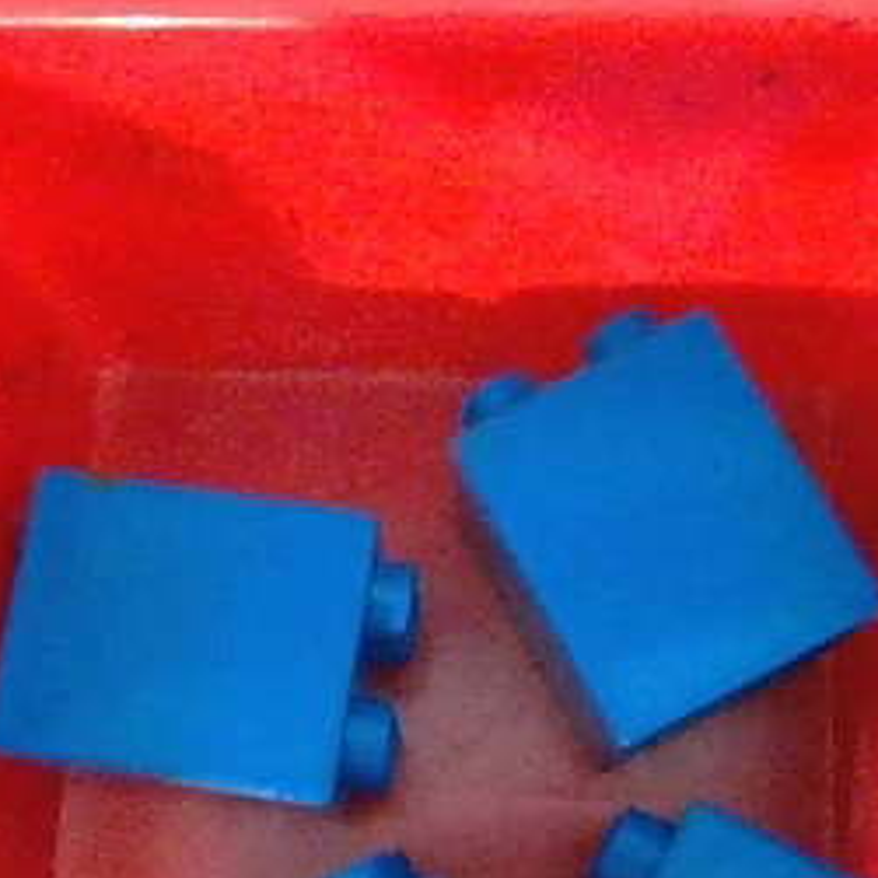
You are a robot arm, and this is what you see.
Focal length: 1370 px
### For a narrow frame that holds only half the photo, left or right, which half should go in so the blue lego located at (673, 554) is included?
right

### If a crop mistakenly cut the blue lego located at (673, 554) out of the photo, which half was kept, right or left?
left

